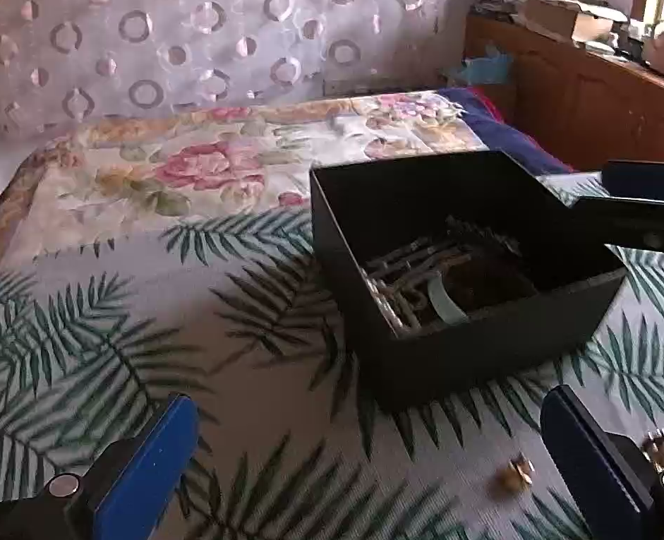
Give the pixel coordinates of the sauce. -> sauce not found
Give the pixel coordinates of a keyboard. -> no keyboard visible
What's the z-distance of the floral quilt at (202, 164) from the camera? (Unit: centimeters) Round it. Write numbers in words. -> one hundred centimetres
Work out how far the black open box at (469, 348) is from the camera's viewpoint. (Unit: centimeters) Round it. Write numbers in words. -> seventeen centimetres
